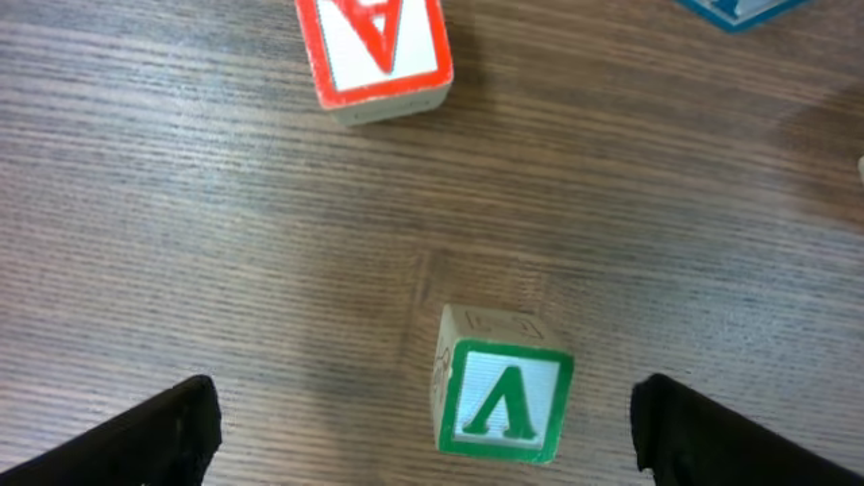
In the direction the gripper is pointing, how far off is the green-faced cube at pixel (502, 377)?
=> Roughly 0.7cm.
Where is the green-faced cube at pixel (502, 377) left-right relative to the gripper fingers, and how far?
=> About 1.7cm to the right.
